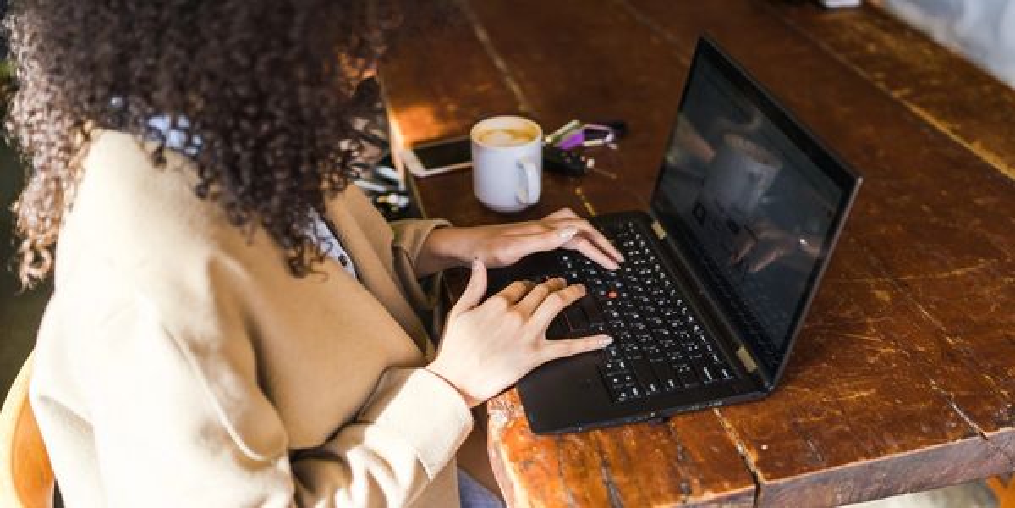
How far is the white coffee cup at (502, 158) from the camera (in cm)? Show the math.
Endpoints: (506, 114), (506, 213)
Real span ≈ 13.3 cm
Span in the image = 213 − 114 = 99 px
Focal length ≈ 830 px
Distance from the camera = focal length × real span ÷ span in the image = 830 × 13.3 ÷ 99 = 111.5 cm
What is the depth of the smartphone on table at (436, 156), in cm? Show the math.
Endpoints: (404, 163), (471, 151)
Real span ≈ 10.4 cm
Span in the image = √((471 − 404)² + (163 − 151)²) = 68 px
Distance from the camera = focal length × real span ÷ span in the image = 830 × 10.4 ÷ 68 = 126.9 cm
